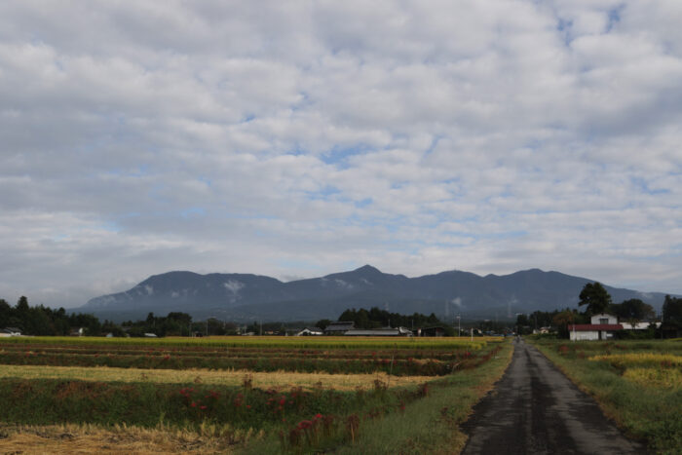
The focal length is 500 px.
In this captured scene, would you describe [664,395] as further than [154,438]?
Yes

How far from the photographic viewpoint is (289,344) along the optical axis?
251ft

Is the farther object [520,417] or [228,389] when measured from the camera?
[228,389]

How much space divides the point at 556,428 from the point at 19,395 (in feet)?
79.5

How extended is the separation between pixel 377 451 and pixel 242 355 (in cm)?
4800

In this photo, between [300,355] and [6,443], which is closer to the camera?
[6,443]

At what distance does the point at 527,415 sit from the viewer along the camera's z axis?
19.2m

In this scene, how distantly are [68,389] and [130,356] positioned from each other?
1194 inches

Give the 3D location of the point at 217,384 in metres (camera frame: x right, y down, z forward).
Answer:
(-6.48, 8.25, 26.55)

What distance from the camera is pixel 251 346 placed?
75812mm

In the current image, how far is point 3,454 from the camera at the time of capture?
52.6 ft

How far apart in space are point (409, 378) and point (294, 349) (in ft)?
107

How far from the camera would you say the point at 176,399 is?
22219 millimetres

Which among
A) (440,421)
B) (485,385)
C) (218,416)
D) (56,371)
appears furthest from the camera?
(56,371)

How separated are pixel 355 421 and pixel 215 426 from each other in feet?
26.9

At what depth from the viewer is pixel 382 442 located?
43.0ft

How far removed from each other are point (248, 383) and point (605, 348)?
65.1 meters

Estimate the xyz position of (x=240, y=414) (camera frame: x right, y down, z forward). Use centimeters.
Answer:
(-421, 781, 2108)

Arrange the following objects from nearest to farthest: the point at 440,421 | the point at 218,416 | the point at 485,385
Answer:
the point at 440,421 < the point at 218,416 < the point at 485,385

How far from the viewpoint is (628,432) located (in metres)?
16.0

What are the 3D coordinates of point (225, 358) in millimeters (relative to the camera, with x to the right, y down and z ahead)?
(-11263, 12736, 49250)

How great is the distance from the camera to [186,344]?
7919 centimetres

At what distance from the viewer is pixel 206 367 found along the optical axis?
47.0m
